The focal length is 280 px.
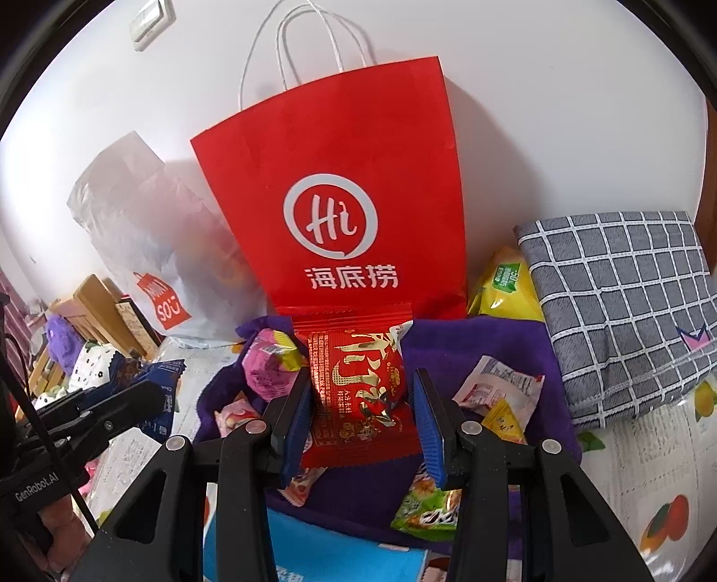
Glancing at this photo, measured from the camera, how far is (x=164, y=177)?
0.238 metres

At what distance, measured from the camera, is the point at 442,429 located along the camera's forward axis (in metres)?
0.077

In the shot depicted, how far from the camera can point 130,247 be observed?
0.230 m

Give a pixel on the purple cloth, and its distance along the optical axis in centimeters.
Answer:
(484, 344), 25.7 centimeters

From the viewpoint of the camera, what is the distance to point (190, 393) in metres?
0.315

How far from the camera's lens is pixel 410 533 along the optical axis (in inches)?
5.20

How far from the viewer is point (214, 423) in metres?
0.234

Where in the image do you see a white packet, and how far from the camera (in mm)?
(497, 385), 215 mm

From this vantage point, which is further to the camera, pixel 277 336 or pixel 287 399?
pixel 277 336

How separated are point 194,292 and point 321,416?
270 millimetres

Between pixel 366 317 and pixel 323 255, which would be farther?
pixel 323 255

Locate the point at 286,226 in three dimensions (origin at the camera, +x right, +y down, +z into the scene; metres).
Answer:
(-0.072, -0.072, 0.240)

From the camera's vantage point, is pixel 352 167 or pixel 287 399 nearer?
pixel 287 399

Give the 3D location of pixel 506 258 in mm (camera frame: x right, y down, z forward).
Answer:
(166, -54, 290)

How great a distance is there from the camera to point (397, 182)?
0.193 m

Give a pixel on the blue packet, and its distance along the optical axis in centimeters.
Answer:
[154, 374], 11.9 centimeters

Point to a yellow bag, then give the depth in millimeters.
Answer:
[506,286], 264 millimeters

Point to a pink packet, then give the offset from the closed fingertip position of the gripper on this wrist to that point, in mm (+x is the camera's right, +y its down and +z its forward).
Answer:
(269, 371), offset (-88, 24, 107)

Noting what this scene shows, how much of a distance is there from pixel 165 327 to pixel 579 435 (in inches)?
20.73

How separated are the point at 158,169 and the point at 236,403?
0.931ft

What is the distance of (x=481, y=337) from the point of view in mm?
258

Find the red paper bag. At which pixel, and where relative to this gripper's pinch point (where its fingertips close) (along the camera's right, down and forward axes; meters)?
[341, 201], offset (-0.020, -0.120, 0.083)

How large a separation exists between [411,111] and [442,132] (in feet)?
0.087
